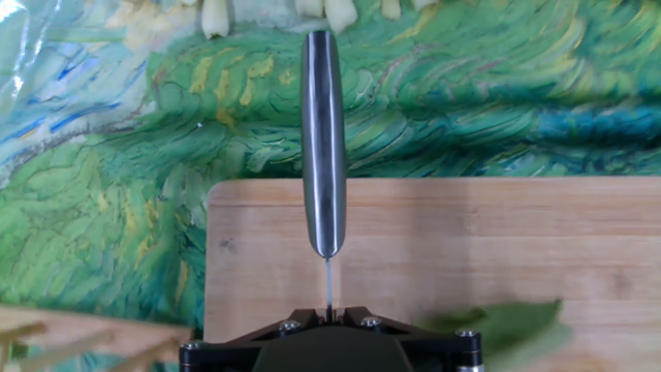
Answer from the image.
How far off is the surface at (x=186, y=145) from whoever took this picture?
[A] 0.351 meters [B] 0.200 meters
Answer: A
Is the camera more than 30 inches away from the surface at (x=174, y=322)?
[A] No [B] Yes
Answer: A
